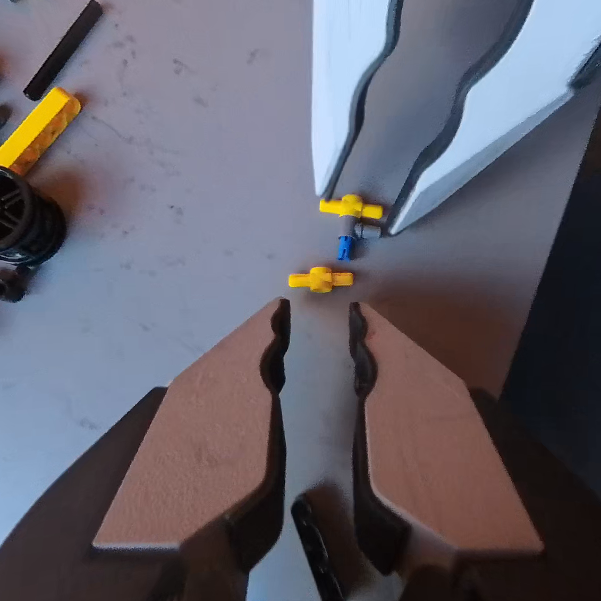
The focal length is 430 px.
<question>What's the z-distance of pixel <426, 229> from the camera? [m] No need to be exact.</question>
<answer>0.16 m.</answer>
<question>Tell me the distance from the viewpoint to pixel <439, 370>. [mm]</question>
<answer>97 mm.</answer>
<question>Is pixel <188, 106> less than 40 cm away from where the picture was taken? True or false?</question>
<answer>True.</answer>
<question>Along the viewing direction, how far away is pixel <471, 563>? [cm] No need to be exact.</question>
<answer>6 cm.</answer>
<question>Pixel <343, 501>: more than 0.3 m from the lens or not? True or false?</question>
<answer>False.</answer>
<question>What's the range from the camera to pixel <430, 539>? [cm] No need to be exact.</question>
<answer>6 cm.</answer>
